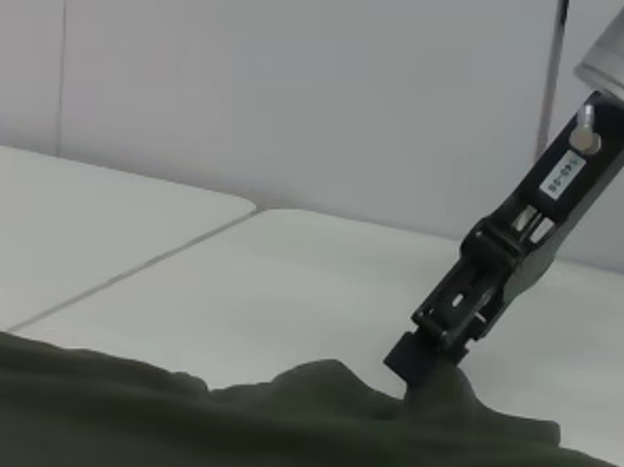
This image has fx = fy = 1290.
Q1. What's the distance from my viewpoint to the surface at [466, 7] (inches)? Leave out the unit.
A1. 33.4

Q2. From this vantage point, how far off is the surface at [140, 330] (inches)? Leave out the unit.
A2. 26.1

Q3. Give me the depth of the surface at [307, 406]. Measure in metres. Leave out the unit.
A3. 0.566

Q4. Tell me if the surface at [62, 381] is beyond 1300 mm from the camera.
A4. No.

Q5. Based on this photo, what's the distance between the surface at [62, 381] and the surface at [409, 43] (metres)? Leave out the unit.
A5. 0.400

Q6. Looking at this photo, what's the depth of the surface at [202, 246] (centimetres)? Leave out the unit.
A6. 81.1

